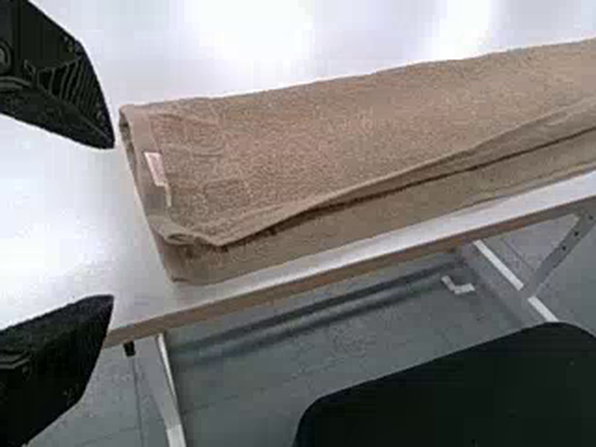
Does the towel at pixel [313, 140] lie farther from the camera than pixel [97, 185]?
Answer:
yep
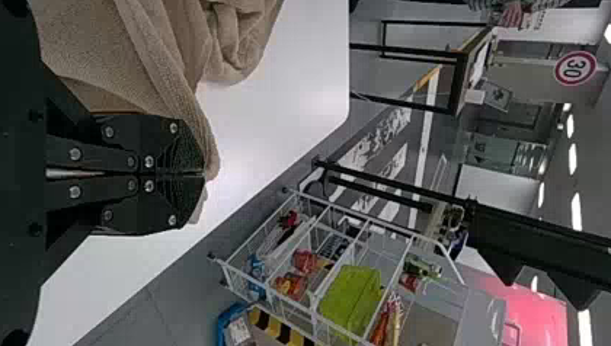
Does the round red-rimmed sign at pixel [575, 69] lie farther from the camera than pixel [410, 32]?
Answer:
yep
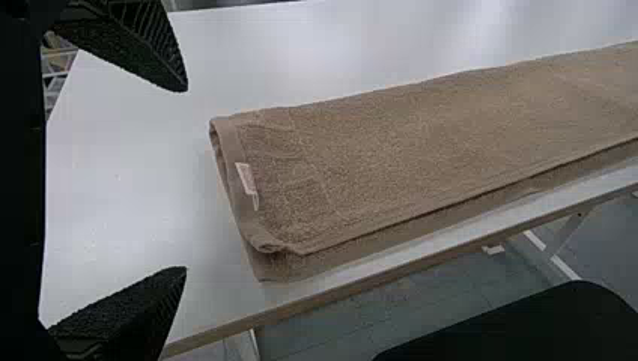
Does the towel at pixel [429, 151] lie farther from the camera than pixel [367, 60]?
Answer:
nope
